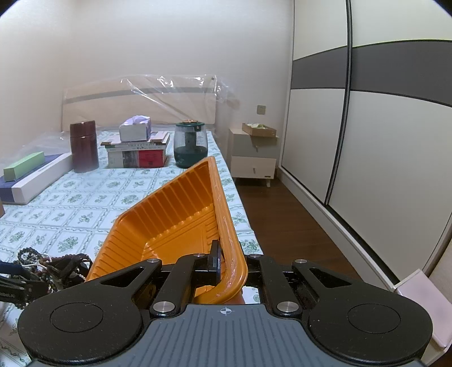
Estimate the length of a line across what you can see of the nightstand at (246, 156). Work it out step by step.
True size: about 44.9 cm
Opposite edges: (227, 153), (276, 161)
Size in the image = sqrt((276 - 227)^2 + (161 - 153)^2) = 50 px
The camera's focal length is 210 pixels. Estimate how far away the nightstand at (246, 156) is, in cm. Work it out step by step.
Distance = focal length * true size / size in the image = 210 * 44.9 / 50 = 188.6 cm
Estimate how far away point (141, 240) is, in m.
0.328
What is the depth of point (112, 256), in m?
0.242
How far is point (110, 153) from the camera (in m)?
0.698
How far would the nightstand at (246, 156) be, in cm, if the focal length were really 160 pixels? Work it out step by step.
Distance = focal length * true size / size in the image = 160 * 44.9 / 50 = 143.7 cm
